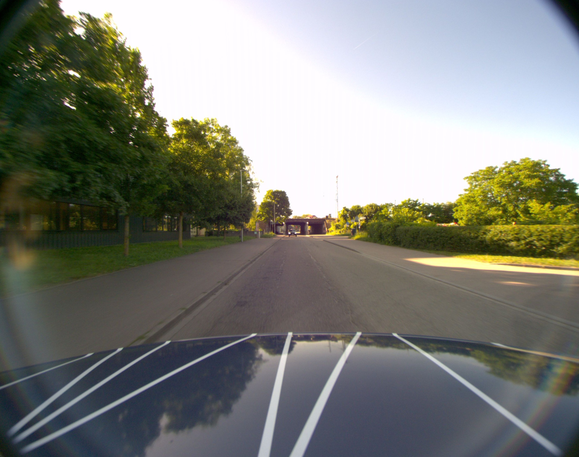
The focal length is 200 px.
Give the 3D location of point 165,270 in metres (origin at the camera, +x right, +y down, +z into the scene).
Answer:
(-4.84, 1.55, 7.89)

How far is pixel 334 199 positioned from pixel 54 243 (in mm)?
72213

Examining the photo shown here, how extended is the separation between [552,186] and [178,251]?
56862 mm

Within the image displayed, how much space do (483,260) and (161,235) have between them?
24.2m

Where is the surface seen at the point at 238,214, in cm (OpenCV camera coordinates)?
(-530, -161, 2055)

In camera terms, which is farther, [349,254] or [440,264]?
[349,254]

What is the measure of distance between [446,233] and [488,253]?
222 centimetres

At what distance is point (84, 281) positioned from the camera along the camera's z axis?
235 inches

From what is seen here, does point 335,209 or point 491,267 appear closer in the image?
point 491,267

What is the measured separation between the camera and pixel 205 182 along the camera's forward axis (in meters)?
13.2

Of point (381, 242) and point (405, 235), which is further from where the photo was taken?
point (381, 242)

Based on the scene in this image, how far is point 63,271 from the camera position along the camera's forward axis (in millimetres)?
6783

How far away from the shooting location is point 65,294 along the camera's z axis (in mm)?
5007

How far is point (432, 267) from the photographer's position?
30.2 ft

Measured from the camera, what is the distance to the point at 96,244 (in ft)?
42.9

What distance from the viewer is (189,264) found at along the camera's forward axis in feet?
30.9

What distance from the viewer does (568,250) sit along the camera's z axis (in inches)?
366

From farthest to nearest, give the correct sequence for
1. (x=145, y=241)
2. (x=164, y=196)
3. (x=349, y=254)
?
1. (x=145, y=241)
2. (x=349, y=254)
3. (x=164, y=196)

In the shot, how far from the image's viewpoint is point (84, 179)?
15.2ft

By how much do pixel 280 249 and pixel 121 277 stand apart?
11.6 m

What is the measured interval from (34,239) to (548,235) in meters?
24.7

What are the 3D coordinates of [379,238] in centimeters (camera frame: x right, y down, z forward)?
(882, 79, 2009)

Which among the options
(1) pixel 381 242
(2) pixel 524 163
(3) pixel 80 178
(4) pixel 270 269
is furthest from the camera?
(2) pixel 524 163
